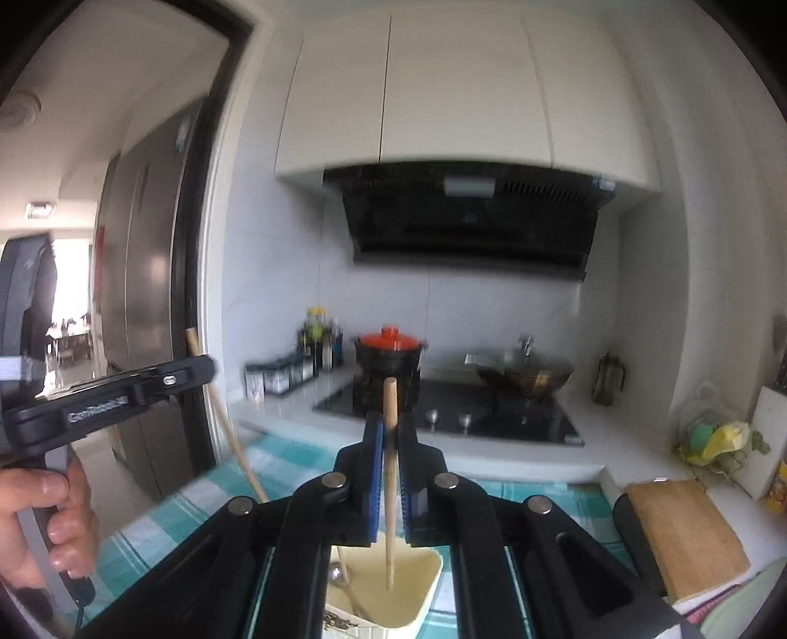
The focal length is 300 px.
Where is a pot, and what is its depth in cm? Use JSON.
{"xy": [386, 353], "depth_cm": 88.6}
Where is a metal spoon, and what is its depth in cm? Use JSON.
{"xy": [350, 595], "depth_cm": 31.0}
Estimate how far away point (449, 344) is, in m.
1.173
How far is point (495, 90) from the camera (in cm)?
62.8
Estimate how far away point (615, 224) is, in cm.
89.4
